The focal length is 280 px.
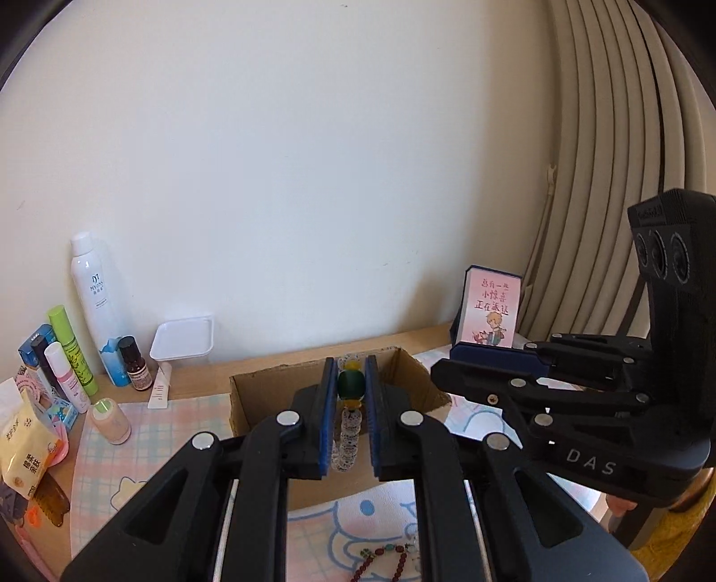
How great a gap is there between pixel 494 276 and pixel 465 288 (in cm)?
5.7

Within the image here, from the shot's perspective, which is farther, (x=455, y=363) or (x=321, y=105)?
(x=321, y=105)

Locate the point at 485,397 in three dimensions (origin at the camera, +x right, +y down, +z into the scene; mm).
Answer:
(62, 46, 113)

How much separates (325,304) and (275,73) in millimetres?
358

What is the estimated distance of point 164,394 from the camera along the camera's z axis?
299mm

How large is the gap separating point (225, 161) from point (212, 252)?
125 mm

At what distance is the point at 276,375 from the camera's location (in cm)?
23.3

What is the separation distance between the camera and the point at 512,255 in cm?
58.4

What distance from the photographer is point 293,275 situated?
0.402 meters

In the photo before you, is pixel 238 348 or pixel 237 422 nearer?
pixel 237 422

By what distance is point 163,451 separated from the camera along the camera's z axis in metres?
0.229

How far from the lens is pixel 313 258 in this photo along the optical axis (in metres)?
0.402

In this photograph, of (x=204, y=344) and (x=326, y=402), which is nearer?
(x=326, y=402)

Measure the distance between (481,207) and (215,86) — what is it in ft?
1.646

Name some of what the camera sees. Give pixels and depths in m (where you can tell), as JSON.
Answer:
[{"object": "white plastic tub", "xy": [181, 340], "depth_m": 0.313}, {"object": "open cardboard box", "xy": [268, 405], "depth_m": 0.246}, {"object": "grey speckled bead bracelet", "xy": [349, 430]}]

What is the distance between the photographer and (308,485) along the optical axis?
18.5cm

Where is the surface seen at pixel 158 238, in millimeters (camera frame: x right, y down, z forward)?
(-264, -84, 298)

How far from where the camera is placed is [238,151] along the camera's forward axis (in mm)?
296
